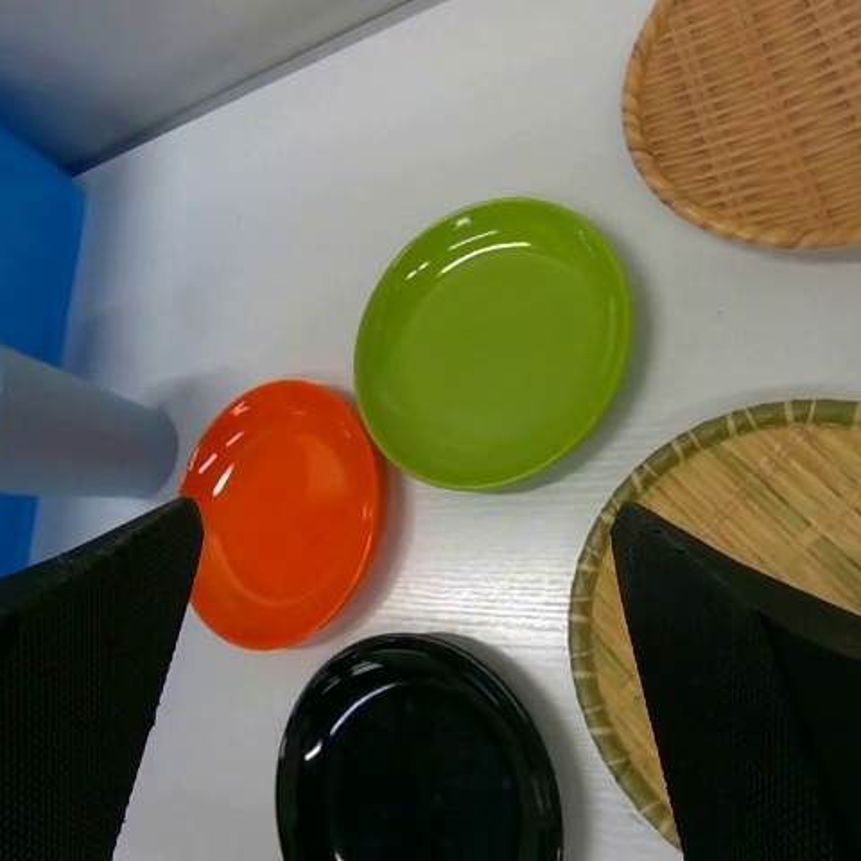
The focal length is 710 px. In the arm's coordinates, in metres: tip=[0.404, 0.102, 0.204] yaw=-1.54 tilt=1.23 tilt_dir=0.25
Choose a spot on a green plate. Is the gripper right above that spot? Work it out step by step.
Green plate: at (494, 339)
Going straight down, the gripper lands at: (645, 580)
Offset right in the picture ≈ -0.063 m
Offset up in the picture ≈ 0.121 m
Picture right, in the arm's axes = (cos(yaw), sin(yaw)) = (cos(-1.54), sin(-1.54)) = (0.031, -1.000)
Picture up, in the arm's axes = (-sin(yaw), cos(yaw)) = (1.000, 0.031)
Move = offset right × picture right + offset up × picture up = -0.063 × (0.031, -1.000) + 0.121 × (1.000, 0.031) = (0.119, 0.067) m
New position = tip + move = (0.404, 0.102) + (0.119, 0.067) = (0.523, 0.169) m
Length of the move = √(0.119² + 0.067²) = 0.137 m
Lined up (within 0.02 m)? 0.137 ≥ 0.02, so no
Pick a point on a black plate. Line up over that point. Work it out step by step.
Black plate: at (413, 757)
Going straight down, the gripper lands at: (645, 580)
Offset right in the picture ≈ -0.111 m
Offset up in the picture ≈ -0.078 m
Picture right, in the arm's axes = (cos(yaw), sin(yaw)) = (cos(-1.54), sin(-1.54)) = (0.031, -1.000)
Picture up, in the arm's axes = (-sin(yaw), cos(yaw)) = (1.000, 0.031)
Move = offset right × picture right + offset up × picture up = -0.111 × (0.031, -1.000) + (-0.078) × (1.000, 0.031) = (-0.081, 0.109) m
New position = tip + move = (0.404, 0.102) + (-0.081, 0.109) = (0.323, 0.211) m
Length of the move = √((-0.081)² + 0.109²) = 0.136 m
Lined up already (within 0.02 m)? 0.136 ≥ 0.02, so no
